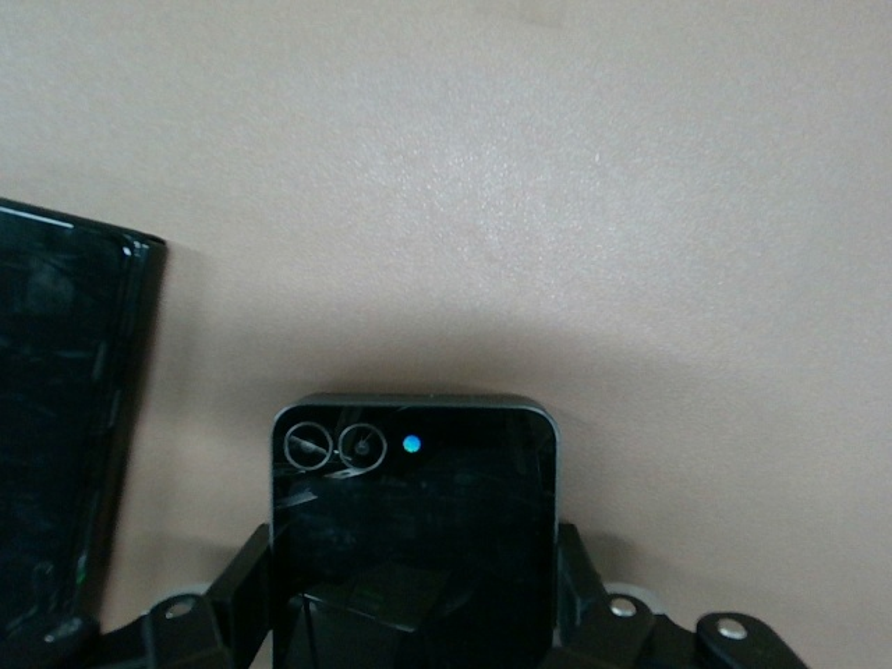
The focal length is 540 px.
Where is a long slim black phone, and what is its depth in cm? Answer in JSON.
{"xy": [63, 446], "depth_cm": 14.1}
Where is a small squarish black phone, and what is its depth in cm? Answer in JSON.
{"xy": [414, 535], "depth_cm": 13.4}
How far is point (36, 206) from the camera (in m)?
0.14
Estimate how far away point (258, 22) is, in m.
0.14
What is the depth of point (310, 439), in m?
0.13
